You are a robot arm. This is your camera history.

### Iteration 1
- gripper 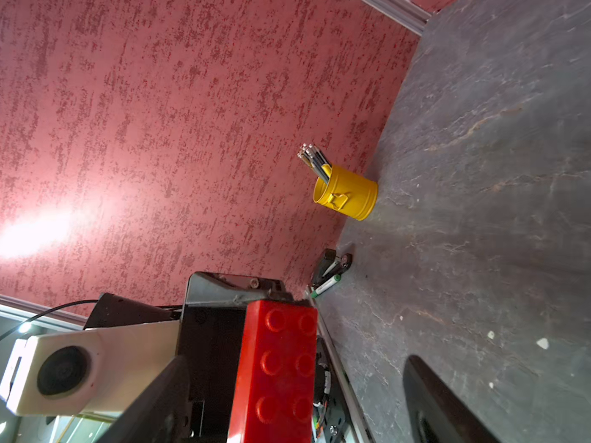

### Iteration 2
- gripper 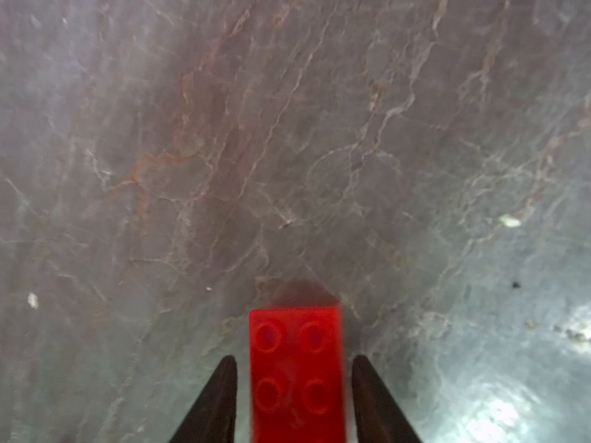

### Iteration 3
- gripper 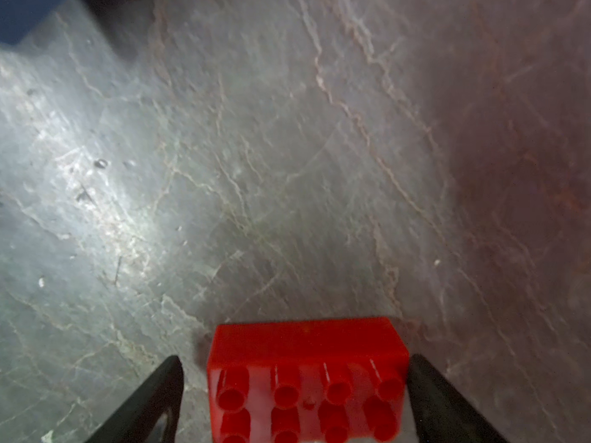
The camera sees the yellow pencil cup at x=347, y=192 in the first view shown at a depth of 0.602 meters.
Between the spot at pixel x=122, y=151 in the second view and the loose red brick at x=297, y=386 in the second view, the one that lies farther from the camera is the spot at pixel x=122, y=151 in the second view.
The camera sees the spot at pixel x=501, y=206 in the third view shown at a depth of 0.101 meters.
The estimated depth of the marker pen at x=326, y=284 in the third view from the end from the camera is 0.693 meters.
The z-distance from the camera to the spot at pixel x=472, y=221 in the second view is 0.103 meters.
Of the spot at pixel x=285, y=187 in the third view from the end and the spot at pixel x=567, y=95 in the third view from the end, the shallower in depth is the spot at pixel x=567, y=95 in the third view from the end.
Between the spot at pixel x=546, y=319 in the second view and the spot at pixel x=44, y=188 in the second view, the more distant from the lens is the spot at pixel x=44, y=188 in the second view.
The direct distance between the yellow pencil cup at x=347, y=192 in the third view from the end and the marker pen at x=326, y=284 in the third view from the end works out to 0.221 meters.
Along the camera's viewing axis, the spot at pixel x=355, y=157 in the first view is 0.779 meters out.
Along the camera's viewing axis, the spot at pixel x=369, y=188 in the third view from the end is 0.620 meters out.
